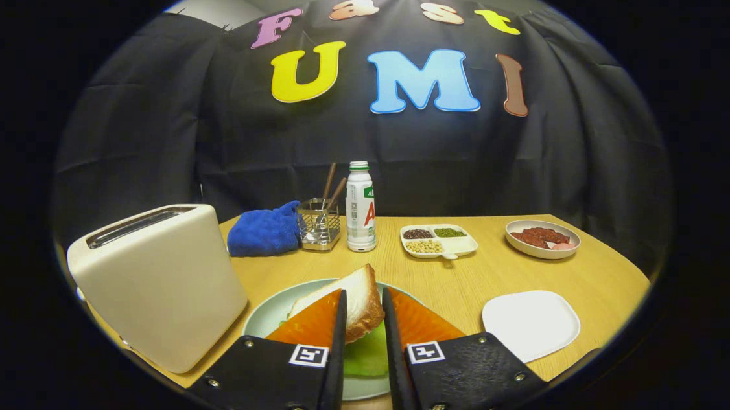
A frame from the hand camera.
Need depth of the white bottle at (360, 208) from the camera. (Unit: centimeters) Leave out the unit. 40.9
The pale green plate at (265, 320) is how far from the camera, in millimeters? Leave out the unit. 188
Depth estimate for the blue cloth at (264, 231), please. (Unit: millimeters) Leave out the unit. 409
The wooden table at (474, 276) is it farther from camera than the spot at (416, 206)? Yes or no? No
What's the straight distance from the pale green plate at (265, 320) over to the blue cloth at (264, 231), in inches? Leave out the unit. 10.1
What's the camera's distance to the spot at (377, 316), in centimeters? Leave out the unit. 11.1
